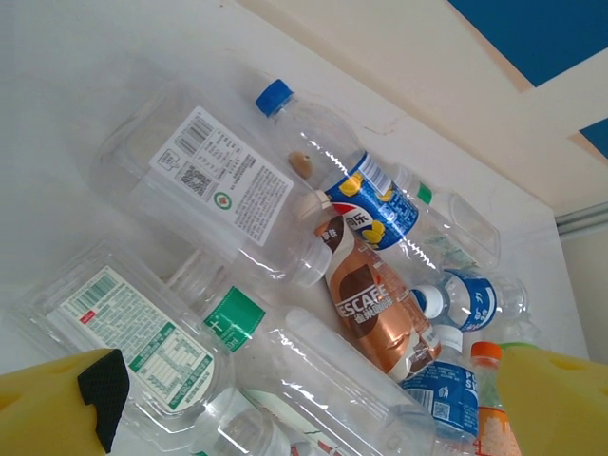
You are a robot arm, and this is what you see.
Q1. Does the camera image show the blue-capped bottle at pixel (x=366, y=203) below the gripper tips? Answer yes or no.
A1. No.

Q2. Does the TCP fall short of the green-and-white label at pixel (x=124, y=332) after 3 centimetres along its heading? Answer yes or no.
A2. yes

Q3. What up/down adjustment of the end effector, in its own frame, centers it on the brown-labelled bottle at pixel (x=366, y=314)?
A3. You'd move 11.3 centimetres down.

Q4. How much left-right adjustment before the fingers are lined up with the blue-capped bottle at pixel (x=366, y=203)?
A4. 4.9 centimetres to the right, more or less.

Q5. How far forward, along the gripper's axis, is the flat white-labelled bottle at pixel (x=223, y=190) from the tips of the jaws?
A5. Approximately 15.4 centimetres.

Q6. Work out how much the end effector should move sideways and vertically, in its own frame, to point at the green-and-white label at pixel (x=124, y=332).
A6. Move 8.4 centimetres to the left and 4.5 centimetres down.

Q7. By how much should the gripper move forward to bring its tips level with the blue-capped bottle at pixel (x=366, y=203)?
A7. Roughly 22.8 centimetres ahead of the tips.

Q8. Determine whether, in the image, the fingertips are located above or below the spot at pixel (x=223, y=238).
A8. In the image, the fingertips are below the spot at pixel (x=223, y=238).

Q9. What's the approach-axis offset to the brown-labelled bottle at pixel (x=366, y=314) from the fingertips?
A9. Around 16.0 centimetres forward.

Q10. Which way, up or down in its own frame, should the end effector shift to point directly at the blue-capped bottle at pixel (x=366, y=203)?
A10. To aim directly at the blue-capped bottle at pixel (x=366, y=203), the end effector must shift, in its own frame, down.

